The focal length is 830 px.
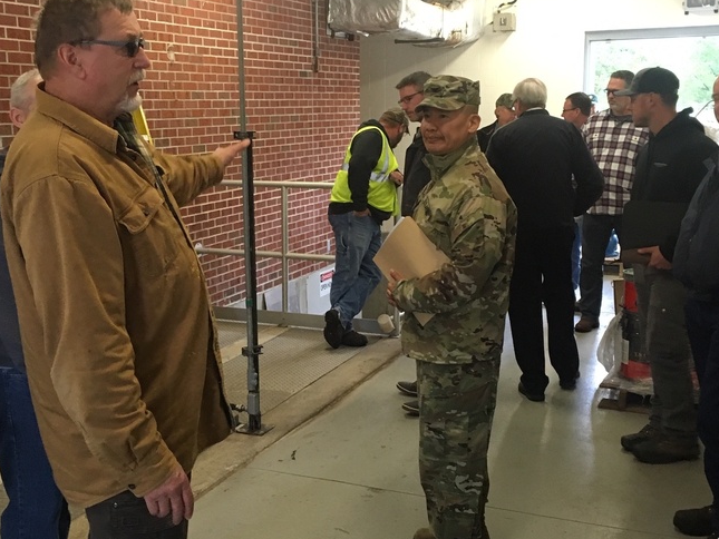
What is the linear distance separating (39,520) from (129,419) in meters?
0.89

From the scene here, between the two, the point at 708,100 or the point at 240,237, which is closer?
the point at 240,237

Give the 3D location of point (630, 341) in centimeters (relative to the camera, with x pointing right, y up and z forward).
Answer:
(134, -36, 421)

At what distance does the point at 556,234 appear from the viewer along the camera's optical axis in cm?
421

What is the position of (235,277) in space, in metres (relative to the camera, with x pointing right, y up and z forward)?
(-1.00, -0.07, 6.68)

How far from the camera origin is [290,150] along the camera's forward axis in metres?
7.65

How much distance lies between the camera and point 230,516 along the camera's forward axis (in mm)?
3093

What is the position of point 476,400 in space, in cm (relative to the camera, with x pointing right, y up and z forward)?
(35, -40, 255)

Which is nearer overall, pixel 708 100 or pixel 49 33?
pixel 49 33

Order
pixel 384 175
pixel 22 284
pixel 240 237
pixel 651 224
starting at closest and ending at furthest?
pixel 22 284 < pixel 651 224 < pixel 384 175 < pixel 240 237

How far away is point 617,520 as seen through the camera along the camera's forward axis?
10.1ft

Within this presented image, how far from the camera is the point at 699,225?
9.11ft

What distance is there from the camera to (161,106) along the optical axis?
5.68 meters

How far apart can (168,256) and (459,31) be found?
26.2ft

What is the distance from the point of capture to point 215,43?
633cm

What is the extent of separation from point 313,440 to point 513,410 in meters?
1.05

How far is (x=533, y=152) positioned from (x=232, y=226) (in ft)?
10.4

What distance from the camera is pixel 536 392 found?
14.2ft

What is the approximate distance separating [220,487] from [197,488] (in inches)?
3.6

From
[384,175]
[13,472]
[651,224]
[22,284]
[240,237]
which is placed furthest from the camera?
[240,237]

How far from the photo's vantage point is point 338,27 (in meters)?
7.87

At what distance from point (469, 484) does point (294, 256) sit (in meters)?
3.15

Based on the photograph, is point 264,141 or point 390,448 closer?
point 390,448
